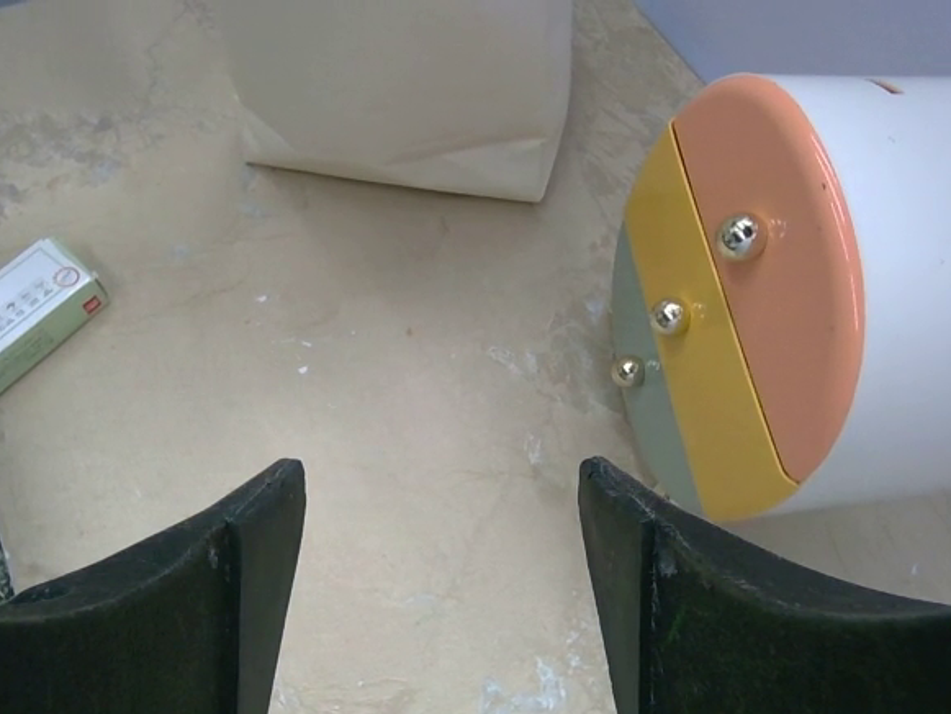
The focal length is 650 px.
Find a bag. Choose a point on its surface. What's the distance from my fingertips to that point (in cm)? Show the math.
Where the fingertips would meet: at (441, 470), depth: about 15.0 cm
Bag: at (423, 94), depth: about 45.1 cm
Ahead = object depth - fingertip depth = 45.1 - 15.0 = 30.1 cm
Right of the fingertips: about -1.5 cm
Down from the fingertips: about -23.3 cm
Total distance = sqrt(ahead^2 + right^2 + down^2) = sqrt(30.1^2 + (-1.5)^2 + (-23.3)^2) = 38.1 cm
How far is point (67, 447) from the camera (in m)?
0.453
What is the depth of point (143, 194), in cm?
53.9
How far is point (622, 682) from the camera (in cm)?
11.6
